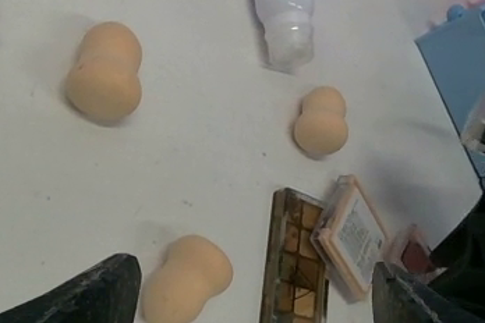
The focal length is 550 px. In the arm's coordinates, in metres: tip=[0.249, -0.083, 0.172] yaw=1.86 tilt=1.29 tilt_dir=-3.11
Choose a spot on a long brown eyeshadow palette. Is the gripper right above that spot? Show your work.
Long brown eyeshadow palette: at (296, 286)
Going straight down, the gripper lands at: (39, 318)
Offset right in the image ≈ 0.167 m
Offset up in the image ≈ 0.036 m
Image right, in the arm's axes = (cos(yaw), sin(yaw)) = (cos(1.86), sin(1.86)) = (-0.285, 0.958)
Image up, in the arm's axes = (-sin(yaw), cos(yaw)) = (-0.958, -0.285)
Move = offset right × image right + offset up × image up = 0.167 × (-0.285, 0.958) + 0.036 × (-0.958, -0.285) = (-0.082, 0.150) m
Target = tip + move = (0.249, -0.083) + (-0.082, 0.150) = (0.167, 0.067) m
Distance to move = √((-0.082)² + 0.150²) = 0.171 m
Lined up (within 0.02 m)? 0.171 ≥ 0.02, so no
